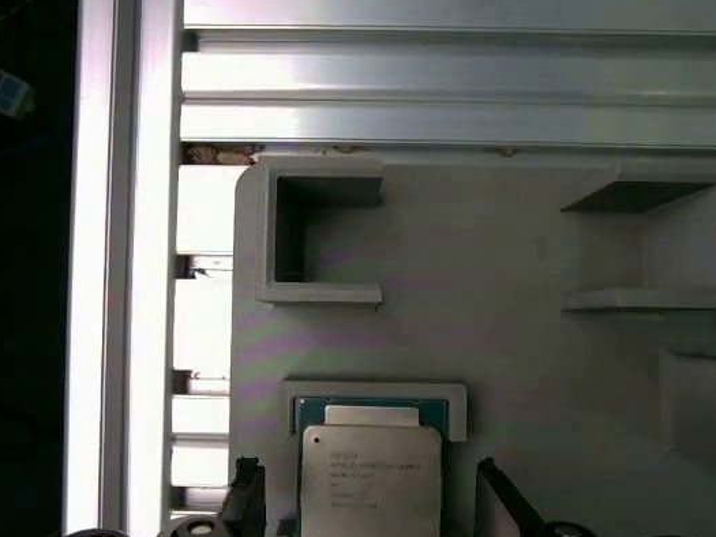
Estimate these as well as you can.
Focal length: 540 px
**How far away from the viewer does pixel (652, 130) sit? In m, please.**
0.192 m.

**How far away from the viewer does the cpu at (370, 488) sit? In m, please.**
0.158 m.

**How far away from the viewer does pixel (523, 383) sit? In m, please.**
0.177 m.

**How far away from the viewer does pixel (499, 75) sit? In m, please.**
0.193 m.

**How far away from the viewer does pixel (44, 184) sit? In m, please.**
1.016 m.

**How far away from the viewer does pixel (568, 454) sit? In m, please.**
0.175 m.

